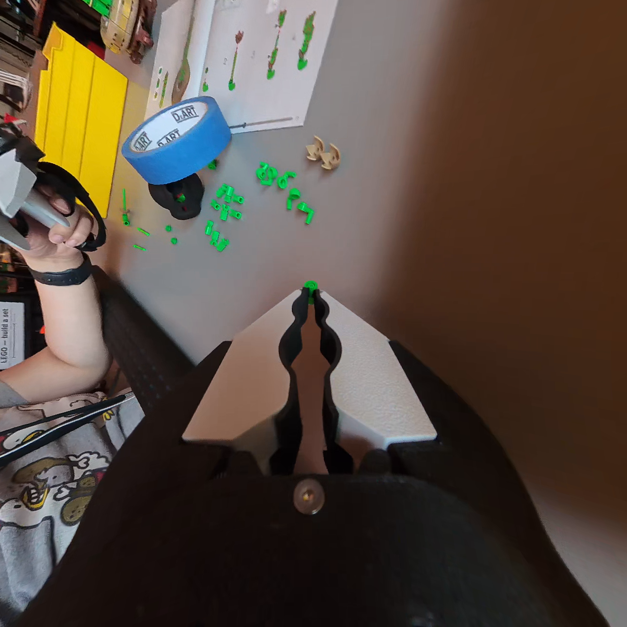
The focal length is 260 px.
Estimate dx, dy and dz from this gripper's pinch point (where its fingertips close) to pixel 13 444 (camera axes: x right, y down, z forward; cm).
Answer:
(-34.8, 16.6, 15.3)

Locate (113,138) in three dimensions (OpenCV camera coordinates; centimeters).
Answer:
(-38.8, -33.8, 51.0)

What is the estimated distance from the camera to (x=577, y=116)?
0.327 feet

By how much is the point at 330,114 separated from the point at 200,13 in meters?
0.266

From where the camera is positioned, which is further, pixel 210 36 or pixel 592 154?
pixel 210 36

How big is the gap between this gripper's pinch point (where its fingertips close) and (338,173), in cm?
8.1

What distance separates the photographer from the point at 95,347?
45.6 cm

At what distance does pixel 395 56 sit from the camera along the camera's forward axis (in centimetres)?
14.9

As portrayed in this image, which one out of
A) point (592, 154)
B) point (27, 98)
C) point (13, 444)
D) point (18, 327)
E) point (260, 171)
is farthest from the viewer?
point (27, 98)

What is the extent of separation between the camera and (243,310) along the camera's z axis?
22.9cm

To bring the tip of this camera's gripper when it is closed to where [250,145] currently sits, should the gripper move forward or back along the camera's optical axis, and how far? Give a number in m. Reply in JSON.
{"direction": "forward", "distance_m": 0.081}

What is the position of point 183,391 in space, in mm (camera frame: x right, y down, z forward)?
(-38, 23, 76)

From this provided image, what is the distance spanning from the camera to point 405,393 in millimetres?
75

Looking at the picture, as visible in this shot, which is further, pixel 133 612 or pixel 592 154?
pixel 592 154

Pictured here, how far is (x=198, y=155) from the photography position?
223 millimetres

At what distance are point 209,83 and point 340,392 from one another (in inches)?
13.78

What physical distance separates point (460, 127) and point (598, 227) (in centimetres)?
7.3

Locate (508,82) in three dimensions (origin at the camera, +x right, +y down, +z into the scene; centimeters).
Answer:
(8.5, -10.0, 11.4)

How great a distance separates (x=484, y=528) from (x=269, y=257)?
0.195 m

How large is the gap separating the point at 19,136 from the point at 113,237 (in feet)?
0.854

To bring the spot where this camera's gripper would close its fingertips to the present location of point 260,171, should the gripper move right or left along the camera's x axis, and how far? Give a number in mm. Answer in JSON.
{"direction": "left", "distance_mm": 41}

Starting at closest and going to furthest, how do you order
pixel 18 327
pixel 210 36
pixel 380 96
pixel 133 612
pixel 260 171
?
1. pixel 133 612
2. pixel 380 96
3. pixel 260 171
4. pixel 210 36
5. pixel 18 327

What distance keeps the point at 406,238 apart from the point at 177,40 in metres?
0.448

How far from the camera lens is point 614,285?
91mm

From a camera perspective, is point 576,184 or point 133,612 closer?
point 133,612

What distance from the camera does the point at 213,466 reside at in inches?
2.31

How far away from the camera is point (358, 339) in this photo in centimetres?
9.7
